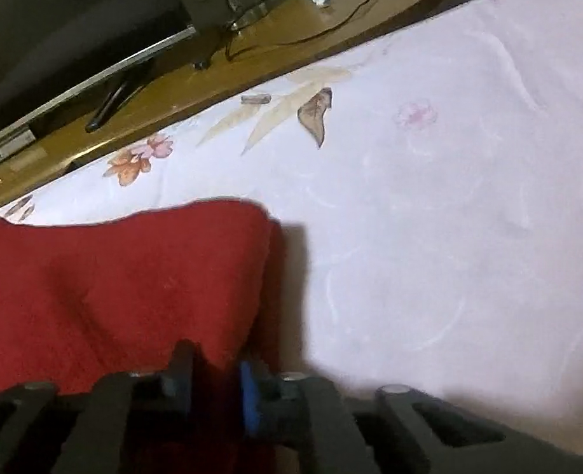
Query: Does the spot at pixel 467,188 appear closer to the camera than the spot at pixel 55,65 in this picture? Write 1 for yes and 0 for no.
Result: 1
Query: What is the depth value of the spot at pixel 117,32? [cm] Digits only.
Result: 74.0
Query: Work out how far the spot at pixel 536,212 is from the camera's viewpoint. [cm] Digits only.
Result: 18.1
